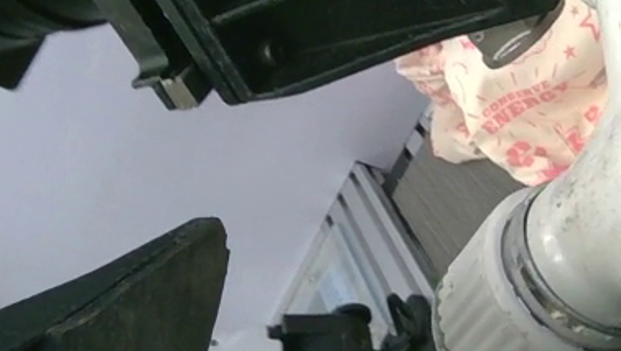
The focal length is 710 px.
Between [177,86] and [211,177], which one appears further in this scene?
[211,177]

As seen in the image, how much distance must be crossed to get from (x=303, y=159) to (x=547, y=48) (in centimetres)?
37.3

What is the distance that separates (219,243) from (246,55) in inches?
1.83

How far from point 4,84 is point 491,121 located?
12.47 inches

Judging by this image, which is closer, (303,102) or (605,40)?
(605,40)

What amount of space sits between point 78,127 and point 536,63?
433mm

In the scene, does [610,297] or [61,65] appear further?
[61,65]

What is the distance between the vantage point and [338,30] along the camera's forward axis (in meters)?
0.17

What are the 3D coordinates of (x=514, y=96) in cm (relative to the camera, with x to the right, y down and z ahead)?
(14.0, -5.4, 47.2)

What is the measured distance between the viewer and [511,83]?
1.539 ft

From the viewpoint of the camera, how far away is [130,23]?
177 mm

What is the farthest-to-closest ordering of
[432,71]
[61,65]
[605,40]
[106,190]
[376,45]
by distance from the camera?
1. [106,190]
2. [61,65]
3. [432,71]
4. [376,45]
5. [605,40]

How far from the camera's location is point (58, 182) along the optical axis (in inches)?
28.49

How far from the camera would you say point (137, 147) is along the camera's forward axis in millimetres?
724

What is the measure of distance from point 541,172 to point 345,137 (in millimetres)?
341

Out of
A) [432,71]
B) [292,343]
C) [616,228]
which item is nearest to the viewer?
[616,228]

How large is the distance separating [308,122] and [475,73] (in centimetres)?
29.6

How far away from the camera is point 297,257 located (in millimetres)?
841

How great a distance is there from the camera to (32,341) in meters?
0.09

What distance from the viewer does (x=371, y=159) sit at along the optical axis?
2.612 ft

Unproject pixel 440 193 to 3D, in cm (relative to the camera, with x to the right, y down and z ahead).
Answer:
(11.8, 1.6, 63.2)

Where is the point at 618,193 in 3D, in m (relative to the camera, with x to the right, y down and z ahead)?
(0.036, 0.002, 0.080)

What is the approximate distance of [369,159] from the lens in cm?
79.6
